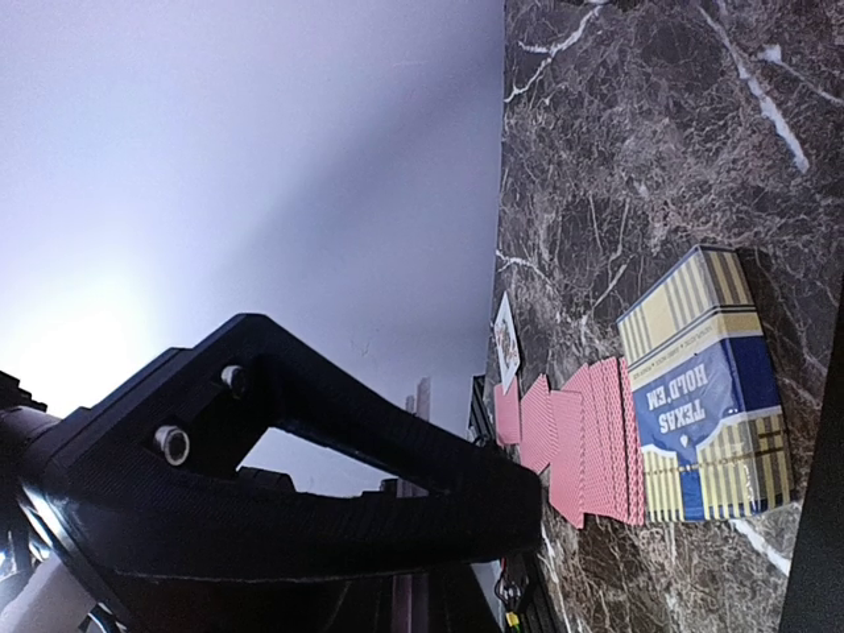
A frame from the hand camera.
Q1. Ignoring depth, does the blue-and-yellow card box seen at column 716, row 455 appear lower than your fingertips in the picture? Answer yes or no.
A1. No

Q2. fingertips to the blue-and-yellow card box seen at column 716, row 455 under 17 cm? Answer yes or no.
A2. Yes

